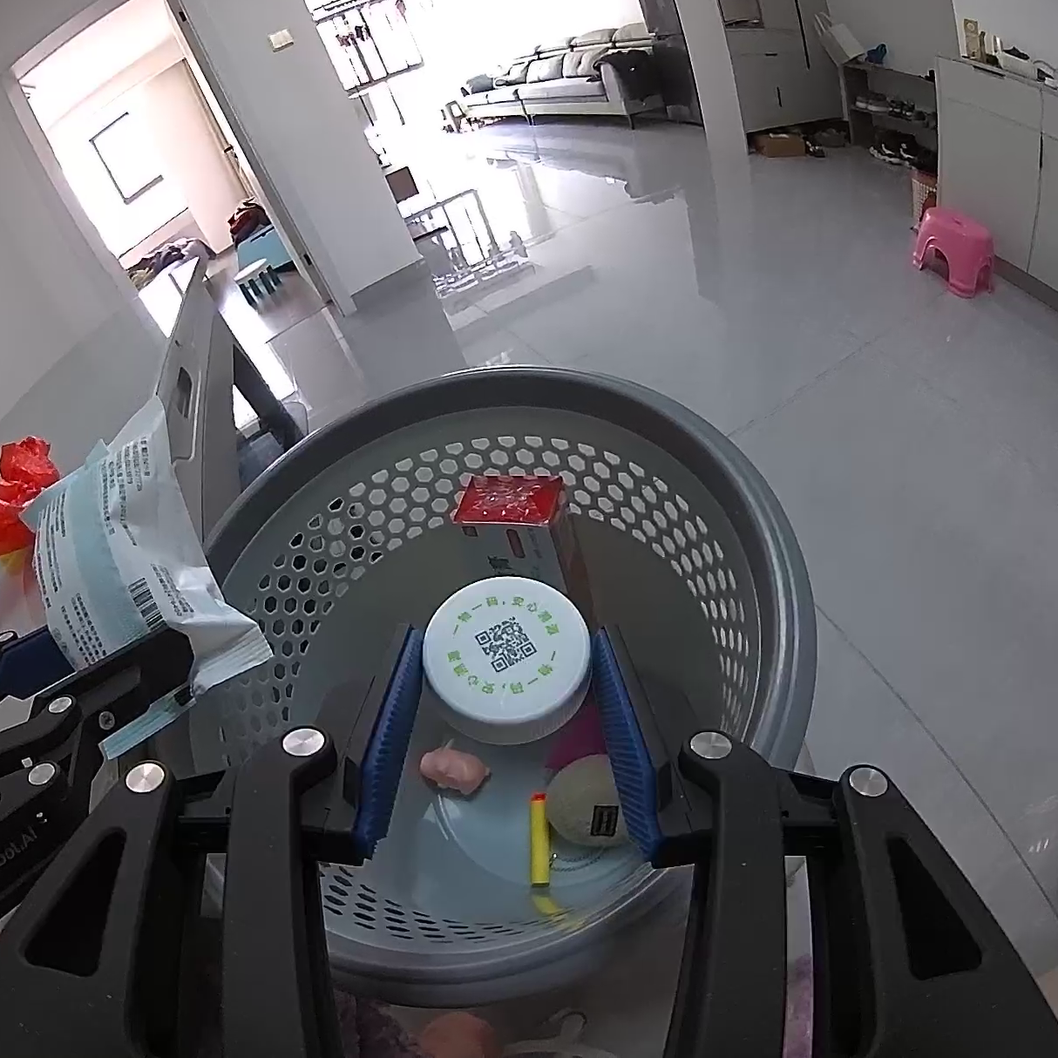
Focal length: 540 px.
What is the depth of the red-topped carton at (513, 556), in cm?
28.3
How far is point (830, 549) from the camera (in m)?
0.88
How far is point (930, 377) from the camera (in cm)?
103.1
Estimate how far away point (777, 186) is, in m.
1.97
